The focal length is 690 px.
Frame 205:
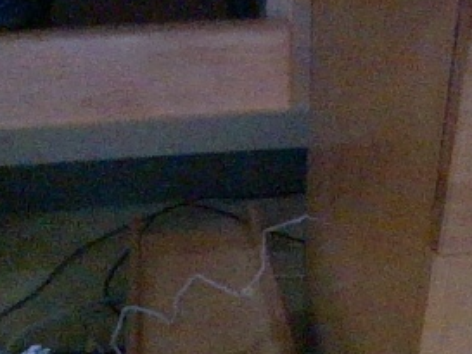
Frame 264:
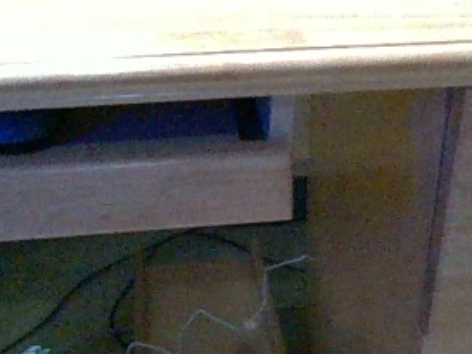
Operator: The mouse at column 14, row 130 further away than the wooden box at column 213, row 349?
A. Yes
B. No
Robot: B. No
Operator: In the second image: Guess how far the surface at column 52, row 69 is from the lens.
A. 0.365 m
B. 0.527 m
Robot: A. 0.365 m
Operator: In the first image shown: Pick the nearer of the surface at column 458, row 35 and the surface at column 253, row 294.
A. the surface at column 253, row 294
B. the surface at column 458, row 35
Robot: B. the surface at column 458, row 35
